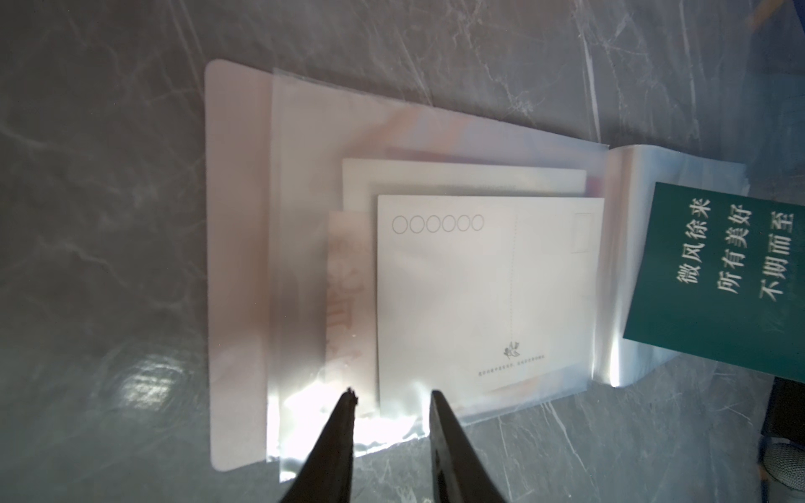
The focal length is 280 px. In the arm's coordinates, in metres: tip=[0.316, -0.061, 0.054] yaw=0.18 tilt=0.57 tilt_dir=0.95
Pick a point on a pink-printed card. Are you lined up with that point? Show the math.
Pink-printed card: at (348, 296)
Going straight down, the gripper lands at: (364, 364)
Offset right in the picture ≈ -0.006 m
Offset up in the picture ≈ 0.029 m
Picture right, in the arm's axes = (cos(yaw), sin(yaw)) = (cos(0.18), sin(0.18)) = (0.984, 0.179)
Picture up, in the arm's axes = (-sin(yaw), cos(yaw)) = (-0.179, 0.984)
Move = offset right × picture right + offset up × picture up = -0.006 × (0.984, 0.179) + 0.029 × (-0.179, 0.984) = (-0.011, 0.027) m
New position = tip + move = (0.316, -0.061) + (-0.011, 0.027) = (0.305, -0.034) m
Length of the move = √((-0.011)² + 0.027²) = 0.029 m
Lined up (within 0.02 m)? 0.029 ≥ 0.02, so no
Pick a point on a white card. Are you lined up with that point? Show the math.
White card: at (483, 296)
Going straight down, the gripper lands at: (364, 364)
Offset right in the picture ≈ 0.058 m
Offset up in the picture ≈ 0.024 m
Picture right, in the arm's axes = (cos(yaw), sin(yaw)) = (cos(0.18), sin(0.18)) = (0.984, 0.179)
Picture up, in the arm's axes = (-sin(yaw), cos(yaw)) = (-0.179, 0.984)
Move = offset right × picture right + offset up × picture up = 0.058 × (0.984, 0.179) + 0.024 × (-0.179, 0.984) = (0.053, 0.034) m
New position = tip + move = (0.316, -0.061) + (0.053, 0.034) = (0.369, -0.027) m
Length of the move = √(0.053² + 0.034²) = 0.063 m
Lined up (within 0.02 m)? 0.063 ≥ 0.02, so no
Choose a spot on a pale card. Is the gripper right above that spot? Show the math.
Pale card: at (461, 178)
Going straight down, the gripper lands at: (364, 364)
Offset right in the picture ≈ 0.049 m
Offset up in the picture ≈ 0.078 m
Picture right, in the arm's axes = (cos(yaw), sin(yaw)) = (cos(0.18), sin(0.18)) = (0.984, 0.179)
Picture up, in the arm's axes = (-sin(yaw), cos(yaw)) = (-0.179, 0.984)
Move = offset right × picture right + offset up × picture up = 0.049 × (0.984, 0.179) + 0.078 × (-0.179, 0.984) = (0.034, 0.086) m
New position = tip + move = (0.316, -0.061) + (0.034, 0.086) = (0.350, 0.025) m
Length of the move = √(0.034² + 0.086²) = 0.092 m
Lined up (within 0.02 m)? 0.092 ≥ 0.02, so no
